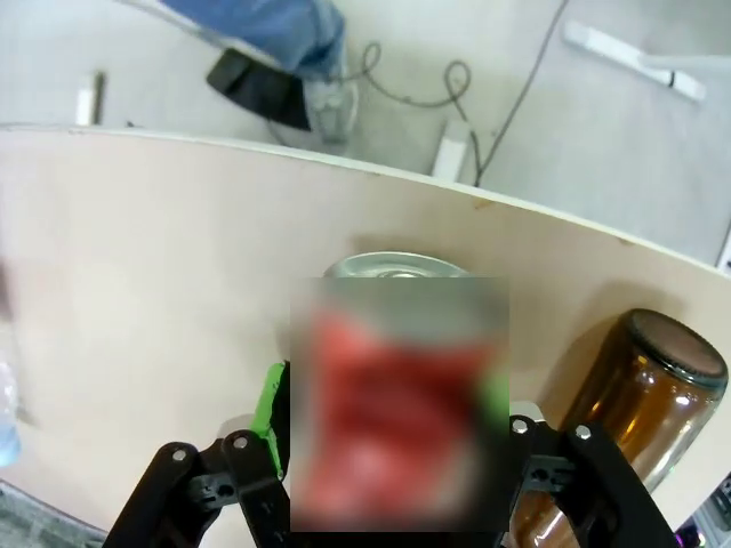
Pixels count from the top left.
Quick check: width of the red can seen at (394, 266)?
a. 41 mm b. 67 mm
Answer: a. 41 mm
